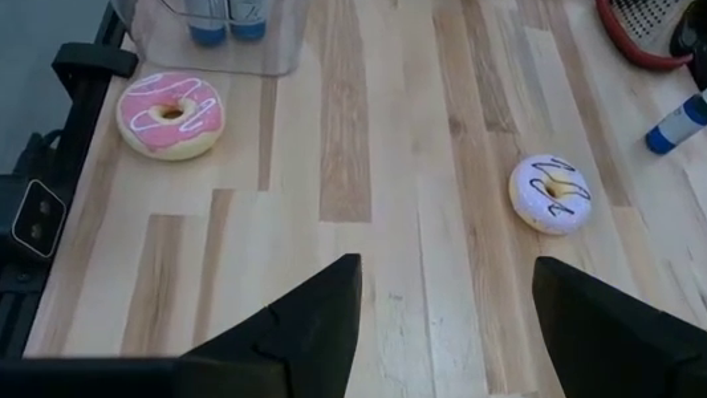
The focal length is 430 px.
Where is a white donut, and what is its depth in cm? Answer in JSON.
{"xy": [548, 190], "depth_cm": 43.0}
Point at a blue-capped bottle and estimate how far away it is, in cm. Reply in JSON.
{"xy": [254, 20], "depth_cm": 36.5}
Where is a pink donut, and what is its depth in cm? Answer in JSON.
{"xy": [171, 120], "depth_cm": 35.3}
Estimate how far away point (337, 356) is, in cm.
8.3
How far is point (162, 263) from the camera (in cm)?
32.3
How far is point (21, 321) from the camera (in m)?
0.28
